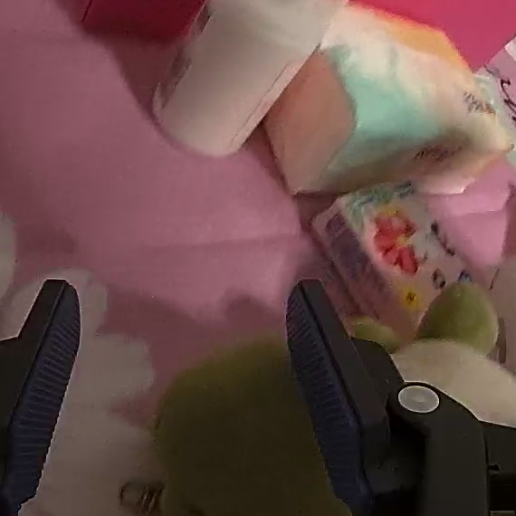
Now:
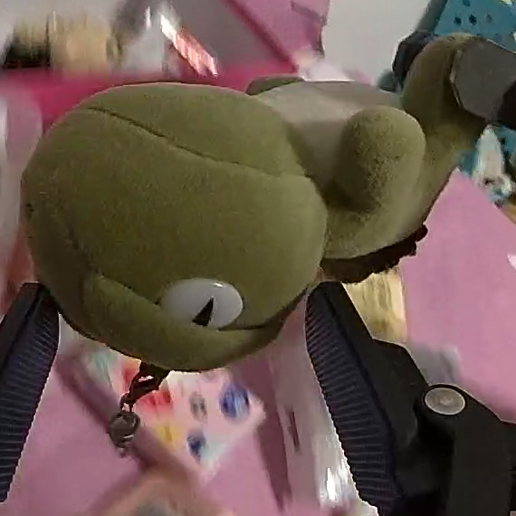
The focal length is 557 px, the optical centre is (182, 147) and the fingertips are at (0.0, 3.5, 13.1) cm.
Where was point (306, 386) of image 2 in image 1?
out of view
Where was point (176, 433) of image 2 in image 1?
[417, 300]
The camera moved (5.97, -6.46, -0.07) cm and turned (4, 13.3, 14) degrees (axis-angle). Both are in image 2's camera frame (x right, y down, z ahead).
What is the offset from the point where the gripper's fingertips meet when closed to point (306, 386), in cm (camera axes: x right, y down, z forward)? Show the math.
Match in image 1: out of view, so can't triangulate
Depth ≈ 25.1 cm
Right of the camera ≈ 6.1 cm
Down from the camera ≈ 11.7 cm
Offset = (right, down, depth) - fingertips = (6.1, 11.7, 25.1) - (0.0, 3.5, 13.1) = (6.1, 8.2, 12.0) cm
Between the fingers? no
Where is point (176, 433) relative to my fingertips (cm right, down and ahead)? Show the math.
Match in image 1: (417, 300)
Lens distortion: too large to triangulate
Depth ≈ 20.8 cm
Right of the camera ≈ -0.3 cm
Down from the camera ≈ 11.8 cm
Offset = (right, down, depth) - fingertips = (-0.3, 11.8, 20.8) - (0.0, 3.5, 13.1) = (-0.3, 8.3, 7.7) cm
Between the fingers? no
